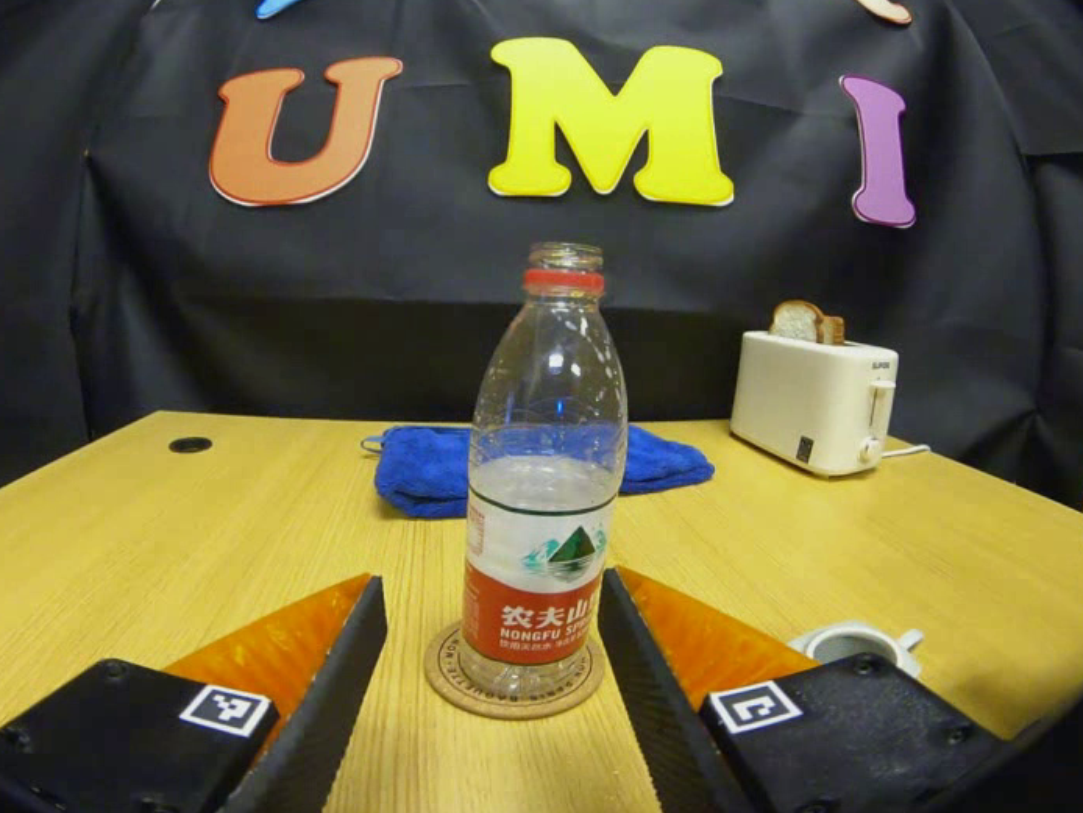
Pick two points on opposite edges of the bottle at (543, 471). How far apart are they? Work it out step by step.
Actual span ~ 5.3 cm
Edges: (469, 465), (621, 478)
Span in the image = sqrt((621 - 469)**2 + (478 - 465)**2) = 153 px
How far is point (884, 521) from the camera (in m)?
0.328
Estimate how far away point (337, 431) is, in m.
0.582
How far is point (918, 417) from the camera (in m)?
0.618
